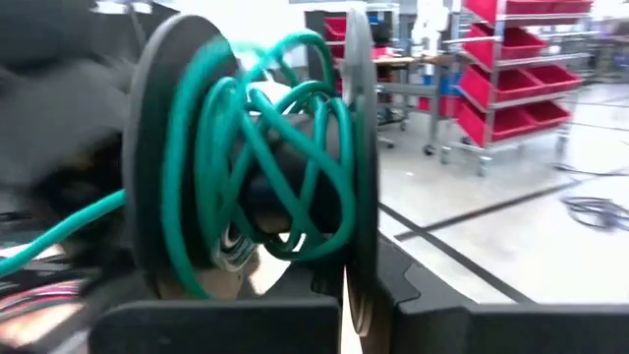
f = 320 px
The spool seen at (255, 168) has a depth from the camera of 0.1 m.
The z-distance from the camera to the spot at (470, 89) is 2.8 m.
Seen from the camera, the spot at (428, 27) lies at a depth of 3.0 m.
